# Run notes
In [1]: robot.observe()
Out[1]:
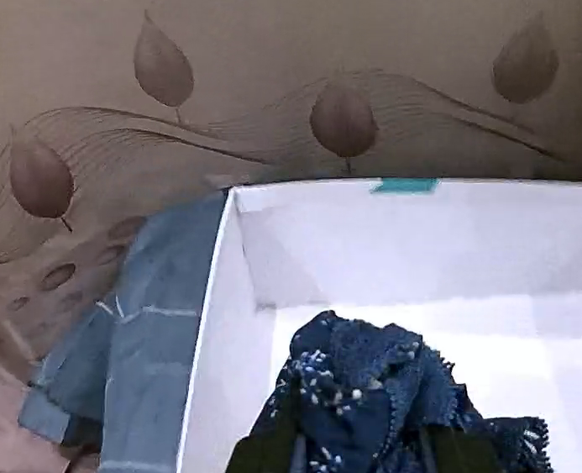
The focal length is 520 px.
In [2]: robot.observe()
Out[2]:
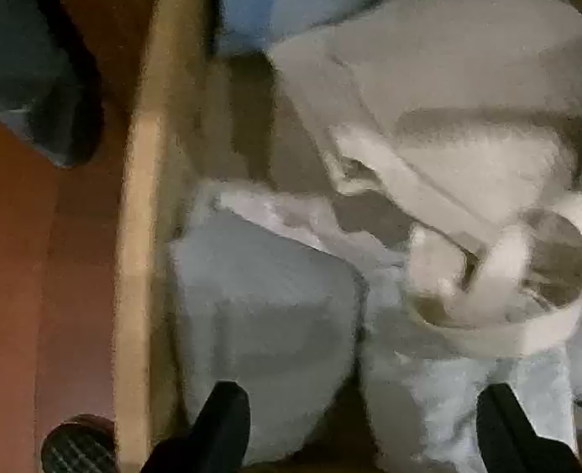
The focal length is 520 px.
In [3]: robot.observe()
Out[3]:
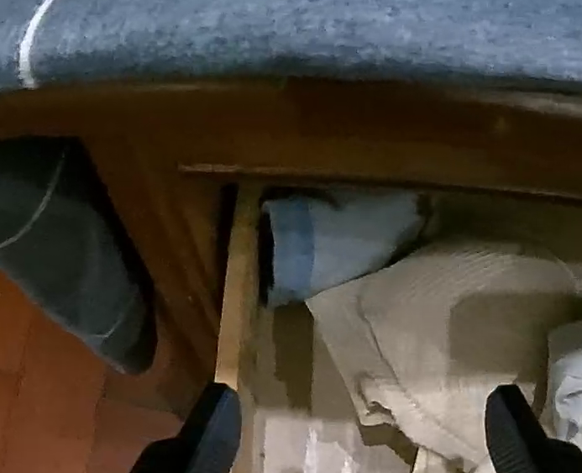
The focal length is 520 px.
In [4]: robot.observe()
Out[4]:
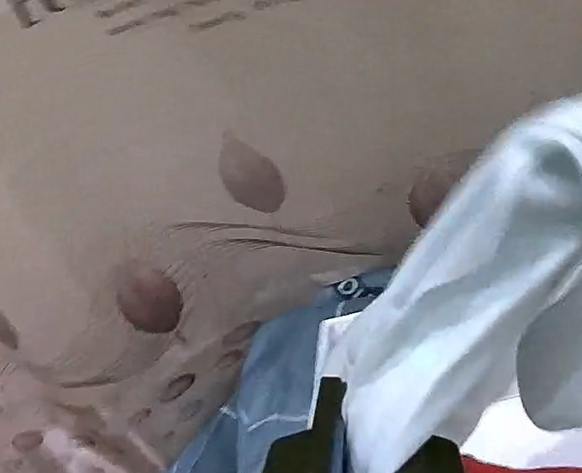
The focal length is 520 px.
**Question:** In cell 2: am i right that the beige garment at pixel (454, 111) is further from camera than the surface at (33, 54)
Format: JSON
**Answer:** {"estimate": false}

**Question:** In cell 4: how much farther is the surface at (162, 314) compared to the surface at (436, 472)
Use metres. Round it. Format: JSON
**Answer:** {"estimate_m": 0.40}

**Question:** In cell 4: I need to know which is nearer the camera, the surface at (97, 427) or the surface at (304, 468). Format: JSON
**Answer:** {"estimate": "surface at (304, 468)"}

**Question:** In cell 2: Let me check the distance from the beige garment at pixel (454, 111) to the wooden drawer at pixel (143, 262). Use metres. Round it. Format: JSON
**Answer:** {"estimate_m": 0.11}

